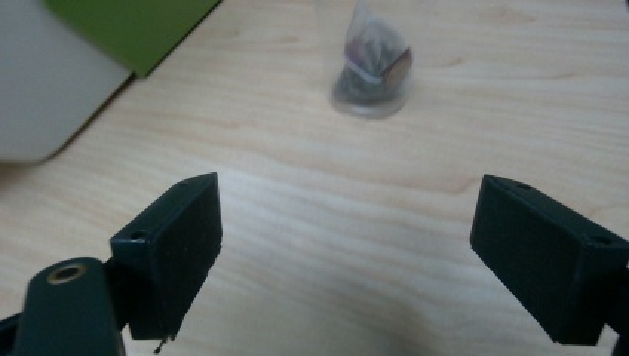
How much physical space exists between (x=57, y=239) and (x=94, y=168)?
0.043 metres

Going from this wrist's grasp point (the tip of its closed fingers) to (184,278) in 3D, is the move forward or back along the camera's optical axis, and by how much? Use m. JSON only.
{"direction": "back", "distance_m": 0.040}

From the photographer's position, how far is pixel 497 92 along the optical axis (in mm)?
192

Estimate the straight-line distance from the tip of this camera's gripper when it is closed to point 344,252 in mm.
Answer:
39

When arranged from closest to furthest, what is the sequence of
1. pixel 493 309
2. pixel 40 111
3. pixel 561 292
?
pixel 561 292
pixel 493 309
pixel 40 111

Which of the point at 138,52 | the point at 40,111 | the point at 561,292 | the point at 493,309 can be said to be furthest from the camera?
the point at 138,52

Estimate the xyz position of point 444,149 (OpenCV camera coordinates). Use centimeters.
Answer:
(6.9, -1.5, 17.0)

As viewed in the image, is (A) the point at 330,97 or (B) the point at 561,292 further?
(A) the point at 330,97

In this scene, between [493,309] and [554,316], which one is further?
[493,309]

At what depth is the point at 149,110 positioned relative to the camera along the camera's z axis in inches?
8.12

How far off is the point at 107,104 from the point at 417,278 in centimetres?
21.7

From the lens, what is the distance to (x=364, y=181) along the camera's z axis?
0.162m

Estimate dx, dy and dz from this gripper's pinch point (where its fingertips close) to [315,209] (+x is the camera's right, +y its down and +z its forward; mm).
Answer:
(-8, 9, 42)

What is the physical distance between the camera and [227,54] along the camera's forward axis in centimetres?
23.7

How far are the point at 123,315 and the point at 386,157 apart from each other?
0.135 m

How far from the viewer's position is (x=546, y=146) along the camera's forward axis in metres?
0.166

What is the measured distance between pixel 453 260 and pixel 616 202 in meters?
0.082

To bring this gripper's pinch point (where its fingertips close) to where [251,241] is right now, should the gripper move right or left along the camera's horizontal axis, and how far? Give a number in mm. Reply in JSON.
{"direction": "left", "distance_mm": 37}

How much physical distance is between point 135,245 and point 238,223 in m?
0.093

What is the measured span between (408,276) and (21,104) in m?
0.207

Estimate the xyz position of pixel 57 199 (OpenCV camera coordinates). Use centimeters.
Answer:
(-13.7, 1.2, 17.0)

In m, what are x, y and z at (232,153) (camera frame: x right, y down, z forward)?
(-0.045, -0.013, 0.179)

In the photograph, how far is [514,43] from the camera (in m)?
0.219

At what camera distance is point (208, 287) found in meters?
0.136

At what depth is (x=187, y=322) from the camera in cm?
12.9

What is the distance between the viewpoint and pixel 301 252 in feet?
0.466

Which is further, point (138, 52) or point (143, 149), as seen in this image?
point (138, 52)
